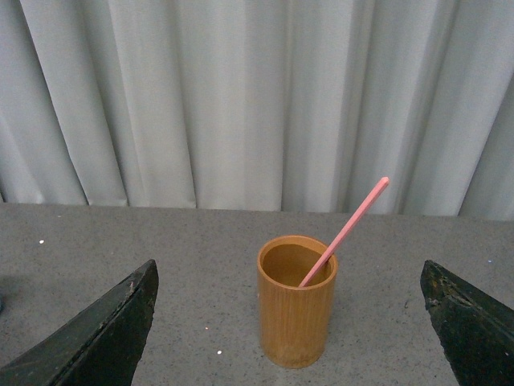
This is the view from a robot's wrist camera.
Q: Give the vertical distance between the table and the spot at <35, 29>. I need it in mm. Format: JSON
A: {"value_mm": 325}
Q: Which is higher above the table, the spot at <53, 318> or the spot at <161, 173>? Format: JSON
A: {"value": "spot at <161, 173>"}
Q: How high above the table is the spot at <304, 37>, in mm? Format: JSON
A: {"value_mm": 311}
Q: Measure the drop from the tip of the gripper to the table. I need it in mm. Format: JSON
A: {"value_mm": 285}
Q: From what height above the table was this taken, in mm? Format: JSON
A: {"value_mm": 356}
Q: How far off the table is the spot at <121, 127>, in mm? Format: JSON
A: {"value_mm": 162}
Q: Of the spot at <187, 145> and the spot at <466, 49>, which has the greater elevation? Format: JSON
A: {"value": "spot at <466, 49>"}
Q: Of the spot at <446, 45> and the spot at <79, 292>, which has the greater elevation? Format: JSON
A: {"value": "spot at <446, 45>"}
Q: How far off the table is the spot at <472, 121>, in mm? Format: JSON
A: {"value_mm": 184}
